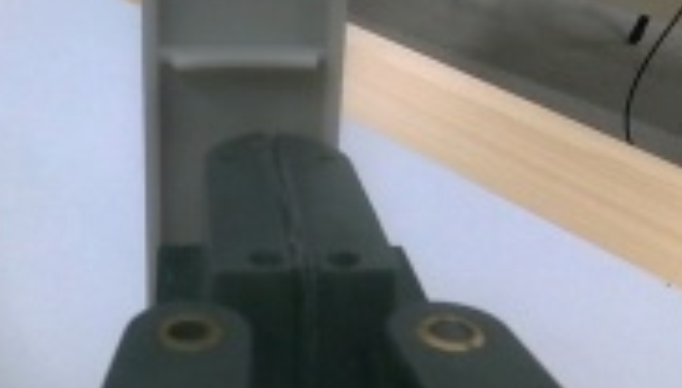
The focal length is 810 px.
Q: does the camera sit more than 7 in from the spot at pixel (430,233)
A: yes
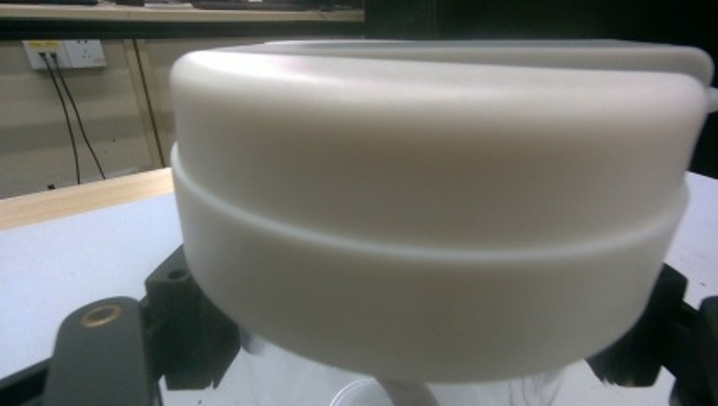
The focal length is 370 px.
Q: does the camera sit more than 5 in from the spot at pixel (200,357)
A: no
